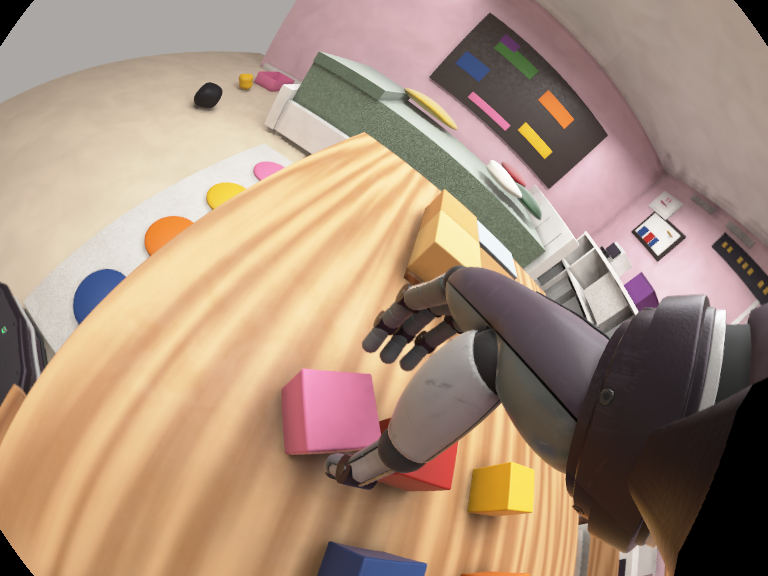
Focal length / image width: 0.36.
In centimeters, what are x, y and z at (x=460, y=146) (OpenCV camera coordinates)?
(76.6, -141.8, 241.5)

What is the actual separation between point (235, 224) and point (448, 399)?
277 millimetres

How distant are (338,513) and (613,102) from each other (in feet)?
13.70

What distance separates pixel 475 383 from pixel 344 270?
0.863ft

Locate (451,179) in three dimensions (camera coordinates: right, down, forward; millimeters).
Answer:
(491, -790, 1843)

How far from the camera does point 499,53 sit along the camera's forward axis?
2084 mm

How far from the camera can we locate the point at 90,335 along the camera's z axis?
0.12 metres

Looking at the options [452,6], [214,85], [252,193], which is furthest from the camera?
[452,6]

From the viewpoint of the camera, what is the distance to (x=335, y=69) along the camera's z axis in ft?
4.83

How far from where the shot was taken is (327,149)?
48.0 centimetres

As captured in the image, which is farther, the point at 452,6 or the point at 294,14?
the point at 294,14

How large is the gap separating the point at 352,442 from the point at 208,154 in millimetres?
1839

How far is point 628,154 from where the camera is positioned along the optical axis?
225.5 cm

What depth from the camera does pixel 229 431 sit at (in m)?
0.16

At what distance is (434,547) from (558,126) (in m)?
3.74

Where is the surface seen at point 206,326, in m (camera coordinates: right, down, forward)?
(-0.145, 0.031, 0.189)

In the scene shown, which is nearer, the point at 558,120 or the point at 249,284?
the point at 249,284

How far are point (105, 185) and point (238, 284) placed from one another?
4.788 feet

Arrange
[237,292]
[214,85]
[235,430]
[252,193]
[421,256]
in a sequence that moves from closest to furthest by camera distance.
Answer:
[235,430], [237,292], [252,193], [421,256], [214,85]

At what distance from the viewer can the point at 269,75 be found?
94.63 inches

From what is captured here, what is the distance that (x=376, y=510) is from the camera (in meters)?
0.18

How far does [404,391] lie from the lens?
9.4 centimetres

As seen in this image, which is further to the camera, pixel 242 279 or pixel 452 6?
pixel 452 6
